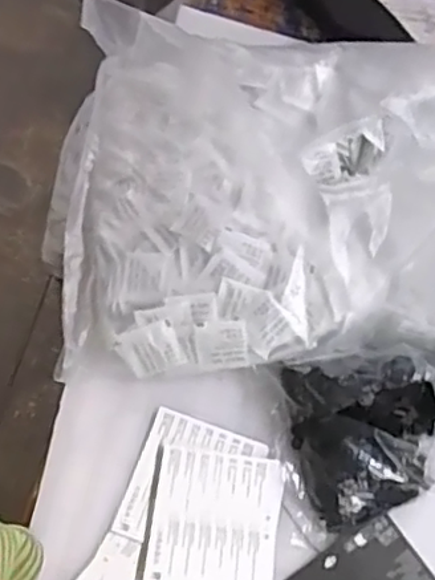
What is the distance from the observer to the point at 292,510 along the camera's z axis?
21.99 inches

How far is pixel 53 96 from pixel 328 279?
1.30 meters

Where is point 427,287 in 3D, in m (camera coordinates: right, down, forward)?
(0.171, -0.002, 0.604)

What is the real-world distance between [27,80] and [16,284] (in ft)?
1.86

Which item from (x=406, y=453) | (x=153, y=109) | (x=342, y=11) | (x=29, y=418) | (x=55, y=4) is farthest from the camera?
(x=55, y=4)

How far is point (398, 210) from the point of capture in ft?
1.90

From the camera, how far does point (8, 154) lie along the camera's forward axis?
1.64m

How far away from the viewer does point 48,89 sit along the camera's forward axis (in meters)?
1.73

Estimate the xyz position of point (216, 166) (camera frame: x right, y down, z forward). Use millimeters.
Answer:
(-1, -103, 620)

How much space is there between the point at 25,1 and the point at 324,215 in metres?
1.60

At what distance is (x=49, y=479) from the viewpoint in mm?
552

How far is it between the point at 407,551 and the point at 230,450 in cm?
15.0

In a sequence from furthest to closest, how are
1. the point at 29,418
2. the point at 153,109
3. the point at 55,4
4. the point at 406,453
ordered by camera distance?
1. the point at 55,4
2. the point at 29,418
3. the point at 153,109
4. the point at 406,453

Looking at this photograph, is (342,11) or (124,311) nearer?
(124,311)

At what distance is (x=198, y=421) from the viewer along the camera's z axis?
0.59 meters

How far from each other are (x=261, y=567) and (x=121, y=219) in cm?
29.0

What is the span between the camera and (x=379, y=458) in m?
0.56

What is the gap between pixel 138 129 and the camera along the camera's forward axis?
64.8cm

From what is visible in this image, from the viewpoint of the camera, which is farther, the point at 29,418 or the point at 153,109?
the point at 29,418

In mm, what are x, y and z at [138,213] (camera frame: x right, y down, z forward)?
(-65, -63, 610)

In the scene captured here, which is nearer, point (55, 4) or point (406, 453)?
point (406, 453)

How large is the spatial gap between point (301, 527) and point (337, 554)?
0.03 metres

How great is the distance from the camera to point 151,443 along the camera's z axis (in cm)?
57.5
